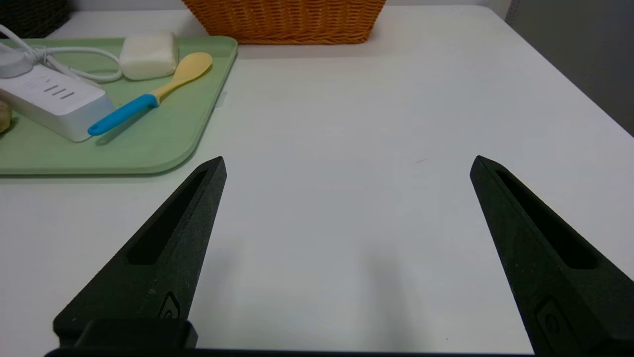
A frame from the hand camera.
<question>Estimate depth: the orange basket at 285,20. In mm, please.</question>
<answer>Its depth is about 411 mm.</answer>
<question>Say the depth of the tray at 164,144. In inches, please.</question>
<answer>It's 11.5 in away.</answer>
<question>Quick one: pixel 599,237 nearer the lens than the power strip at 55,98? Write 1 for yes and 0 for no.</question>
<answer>1</answer>
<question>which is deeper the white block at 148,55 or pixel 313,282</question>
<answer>I'd go with the white block at 148,55.</answer>
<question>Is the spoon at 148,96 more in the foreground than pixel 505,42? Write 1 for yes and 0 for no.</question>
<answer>1</answer>
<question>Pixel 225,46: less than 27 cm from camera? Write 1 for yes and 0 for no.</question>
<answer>0</answer>
